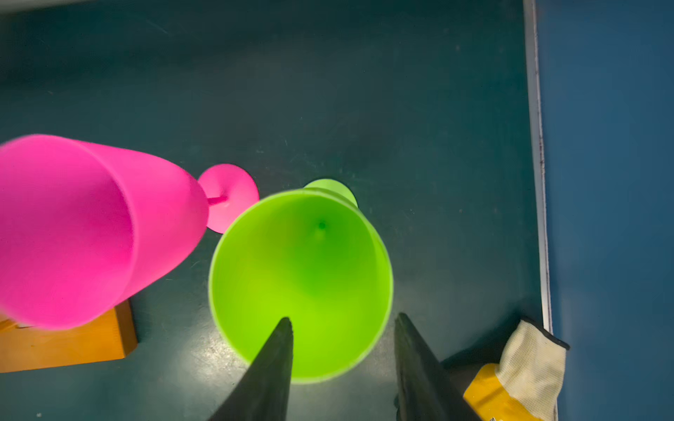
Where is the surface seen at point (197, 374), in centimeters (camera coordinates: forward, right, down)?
(29.5, -17.5, 20.6)

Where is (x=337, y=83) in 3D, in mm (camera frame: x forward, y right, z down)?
(256, 0, -115)

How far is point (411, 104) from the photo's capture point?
0.256m

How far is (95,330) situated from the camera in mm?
272

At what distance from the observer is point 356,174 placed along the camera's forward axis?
265 mm

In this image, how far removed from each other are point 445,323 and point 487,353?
6.0 cm

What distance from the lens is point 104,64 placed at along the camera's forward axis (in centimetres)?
26.1

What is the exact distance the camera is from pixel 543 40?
26.2cm

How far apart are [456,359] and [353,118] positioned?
0.288 m

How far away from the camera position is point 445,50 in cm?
25.0

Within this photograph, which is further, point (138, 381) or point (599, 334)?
point (138, 381)

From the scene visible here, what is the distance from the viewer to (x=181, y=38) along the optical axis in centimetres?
25.6

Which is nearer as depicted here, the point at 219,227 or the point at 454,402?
the point at 454,402

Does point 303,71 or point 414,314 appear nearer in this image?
point 303,71

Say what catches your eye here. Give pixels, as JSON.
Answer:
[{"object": "green wine glass", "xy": [303, 273]}]

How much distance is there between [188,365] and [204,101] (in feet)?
0.979

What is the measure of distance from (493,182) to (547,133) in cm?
8.7

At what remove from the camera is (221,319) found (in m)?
0.103
